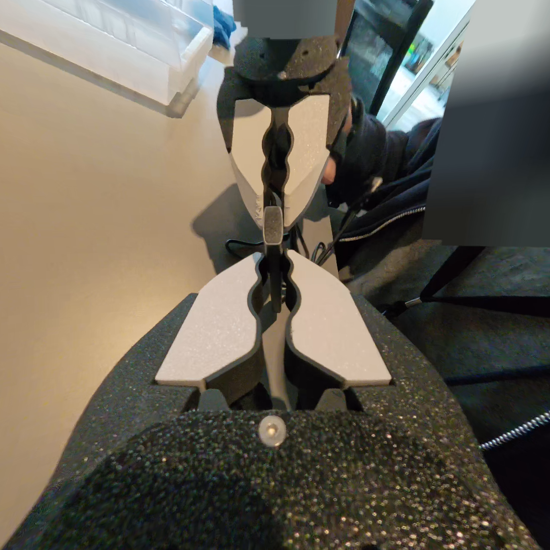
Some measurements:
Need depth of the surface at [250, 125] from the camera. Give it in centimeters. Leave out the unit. 15.5
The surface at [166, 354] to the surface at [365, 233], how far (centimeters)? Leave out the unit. 25.7
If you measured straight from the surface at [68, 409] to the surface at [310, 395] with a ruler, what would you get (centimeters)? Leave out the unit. 15.5
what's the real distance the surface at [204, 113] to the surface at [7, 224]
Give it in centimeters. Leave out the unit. 29.0
